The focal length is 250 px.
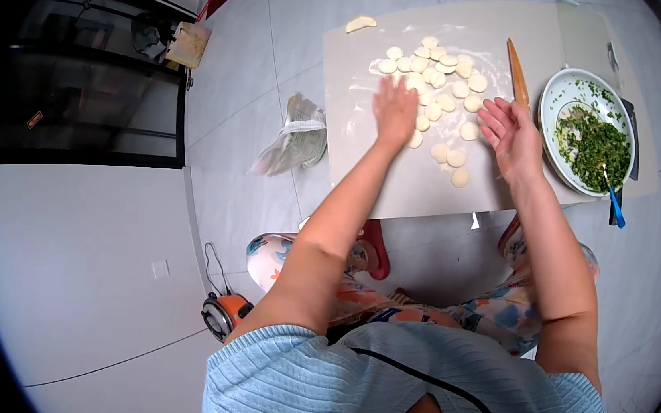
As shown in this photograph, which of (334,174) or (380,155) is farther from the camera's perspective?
(334,174)

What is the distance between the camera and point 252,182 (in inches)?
42.99

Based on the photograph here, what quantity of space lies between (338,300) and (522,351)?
38.0cm

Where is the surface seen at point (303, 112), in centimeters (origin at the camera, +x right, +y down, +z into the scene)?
(-8.7, -28.8, 72.6)

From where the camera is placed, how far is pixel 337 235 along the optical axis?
35.2 centimetres

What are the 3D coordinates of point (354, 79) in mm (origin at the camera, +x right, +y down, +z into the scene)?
(49, -282, 496)

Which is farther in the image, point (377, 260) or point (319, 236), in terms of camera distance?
point (377, 260)

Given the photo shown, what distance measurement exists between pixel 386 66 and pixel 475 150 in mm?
252

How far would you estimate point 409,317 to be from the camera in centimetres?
41.0

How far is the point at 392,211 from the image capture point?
1.536ft

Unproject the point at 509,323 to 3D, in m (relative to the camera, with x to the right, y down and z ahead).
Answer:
(0.303, 0.206, 0.309)

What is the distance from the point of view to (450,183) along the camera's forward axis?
1.346 feet

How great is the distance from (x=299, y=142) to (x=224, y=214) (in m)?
0.710

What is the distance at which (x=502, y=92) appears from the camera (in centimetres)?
35.1

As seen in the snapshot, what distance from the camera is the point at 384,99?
1.452ft

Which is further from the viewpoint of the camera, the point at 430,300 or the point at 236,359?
the point at 430,300

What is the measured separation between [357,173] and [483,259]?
1.884 feet

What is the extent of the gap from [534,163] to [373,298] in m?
0.412

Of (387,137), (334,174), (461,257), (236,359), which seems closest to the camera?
(236,359)

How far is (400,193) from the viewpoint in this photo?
0.460 m

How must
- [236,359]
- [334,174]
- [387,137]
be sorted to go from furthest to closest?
[334,174] → [387,137] → [236,359]

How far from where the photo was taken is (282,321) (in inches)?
8.97

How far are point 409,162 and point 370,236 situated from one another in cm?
37.6
